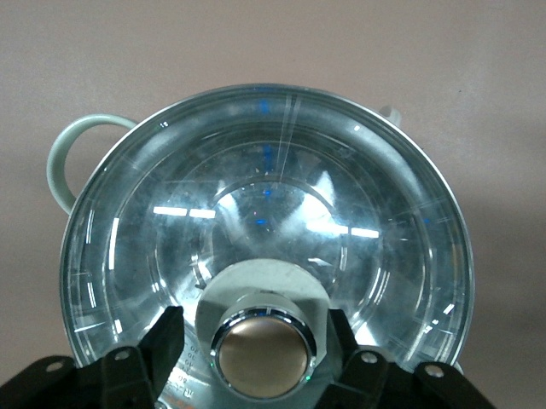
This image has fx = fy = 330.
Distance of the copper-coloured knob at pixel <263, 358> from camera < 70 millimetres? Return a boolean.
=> false
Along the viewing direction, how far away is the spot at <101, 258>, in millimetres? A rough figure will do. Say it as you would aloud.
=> two hundred seven millimetres
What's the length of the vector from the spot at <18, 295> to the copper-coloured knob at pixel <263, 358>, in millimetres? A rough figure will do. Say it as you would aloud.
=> three hundred twenty-seven millimetres
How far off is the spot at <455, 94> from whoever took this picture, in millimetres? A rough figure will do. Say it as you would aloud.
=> three hundred five millimetres
